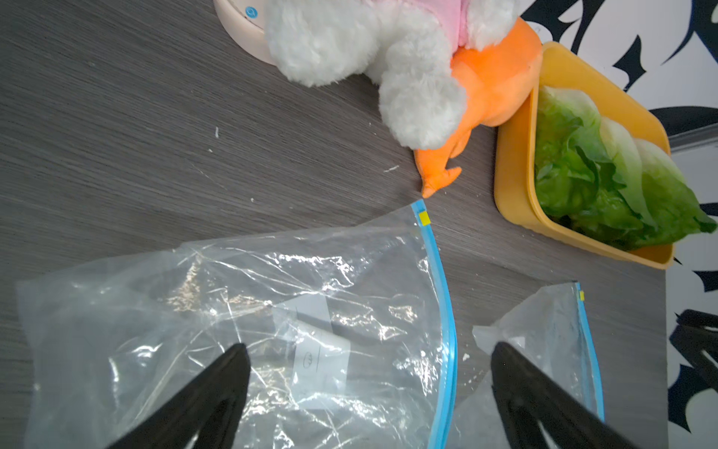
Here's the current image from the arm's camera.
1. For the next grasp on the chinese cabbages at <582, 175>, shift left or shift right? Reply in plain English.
Pretty sure it's right.
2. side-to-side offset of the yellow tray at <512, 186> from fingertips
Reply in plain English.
Roughly 7.4 inches to the right.
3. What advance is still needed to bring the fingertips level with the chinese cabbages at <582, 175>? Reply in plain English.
8.2 inches more.
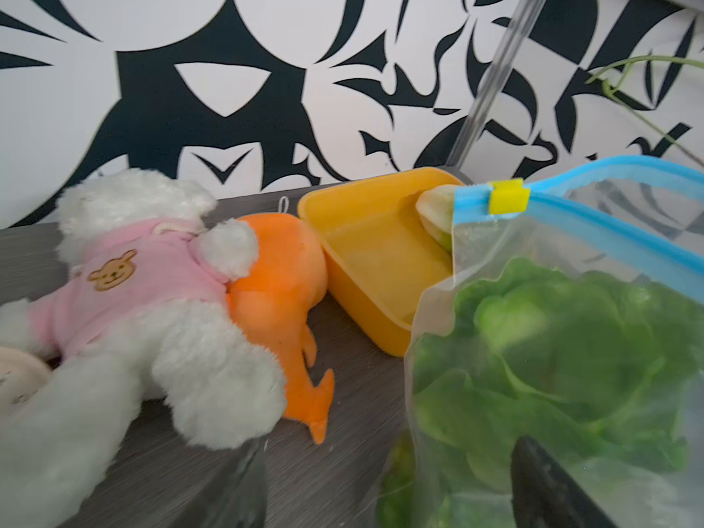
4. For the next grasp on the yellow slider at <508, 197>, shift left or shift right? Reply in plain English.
Pretty sure it's right.
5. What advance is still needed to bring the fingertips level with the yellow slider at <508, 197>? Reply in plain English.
3.4 inches more.
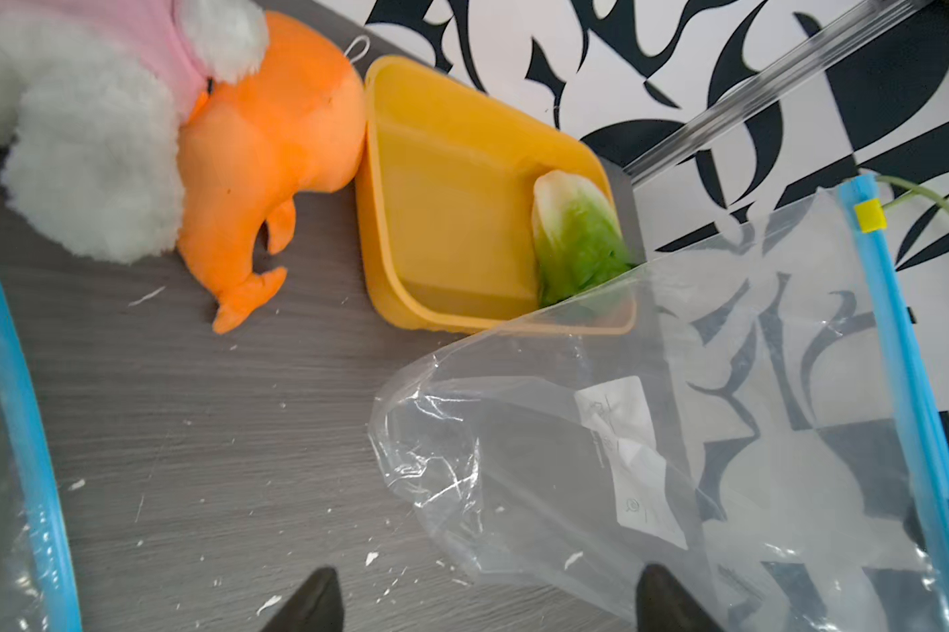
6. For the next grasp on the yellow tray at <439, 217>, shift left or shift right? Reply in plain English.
Pretty sure it's left.
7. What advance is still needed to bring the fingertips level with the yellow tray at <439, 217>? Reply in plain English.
17.1 inches more.
